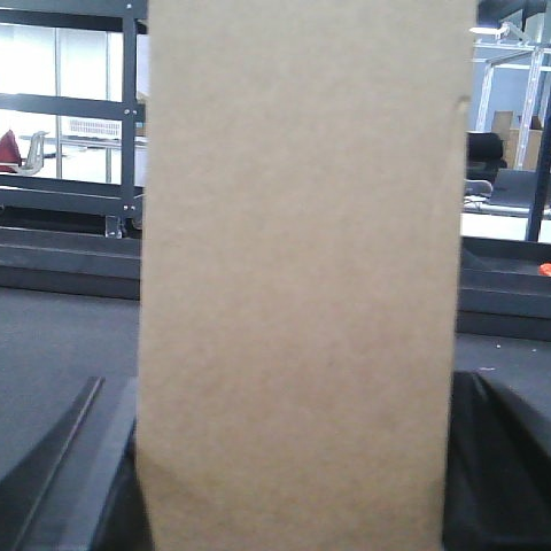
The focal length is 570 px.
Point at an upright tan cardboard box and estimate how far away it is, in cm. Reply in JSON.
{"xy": [299, 276], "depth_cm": 9.2}
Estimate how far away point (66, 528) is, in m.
0.069
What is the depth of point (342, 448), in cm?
9.3
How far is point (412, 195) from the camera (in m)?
0.091
